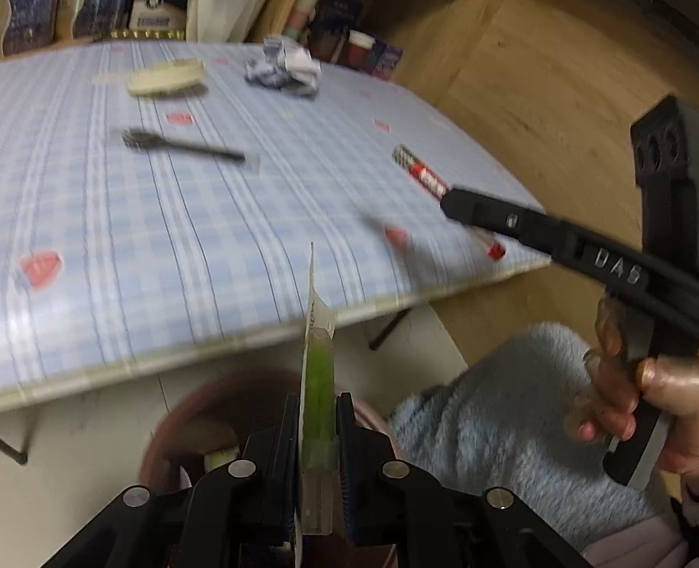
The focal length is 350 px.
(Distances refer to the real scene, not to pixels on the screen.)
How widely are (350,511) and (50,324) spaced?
0.160 metres

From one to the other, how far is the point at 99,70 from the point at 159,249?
356mm

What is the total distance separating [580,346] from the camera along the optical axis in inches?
11.67

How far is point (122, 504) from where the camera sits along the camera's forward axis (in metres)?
0.050

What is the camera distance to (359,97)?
53.2 cm

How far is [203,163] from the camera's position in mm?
236

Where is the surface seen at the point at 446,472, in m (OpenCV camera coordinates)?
(0.110, 0.200, 0.323)

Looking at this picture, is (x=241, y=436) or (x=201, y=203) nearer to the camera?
(x=201, y=203)

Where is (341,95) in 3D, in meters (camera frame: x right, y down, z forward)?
(-0.006, -0.304, 0.497)

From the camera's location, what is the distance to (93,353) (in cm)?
13.3

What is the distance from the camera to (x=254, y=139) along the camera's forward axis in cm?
29.0

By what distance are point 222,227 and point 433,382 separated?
77.9 centimetres

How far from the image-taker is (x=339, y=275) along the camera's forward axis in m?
0.228

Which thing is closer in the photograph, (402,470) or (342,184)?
(402,470)

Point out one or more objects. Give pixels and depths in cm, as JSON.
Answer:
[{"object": "round brown bin", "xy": [185, 418], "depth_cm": 25.9}, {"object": "fluffy blue cloth", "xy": [486, 423], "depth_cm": 30.0}]

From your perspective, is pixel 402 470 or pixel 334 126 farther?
pixel 334 126

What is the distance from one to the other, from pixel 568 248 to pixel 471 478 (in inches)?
10.40

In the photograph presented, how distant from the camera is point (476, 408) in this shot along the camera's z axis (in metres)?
0.321
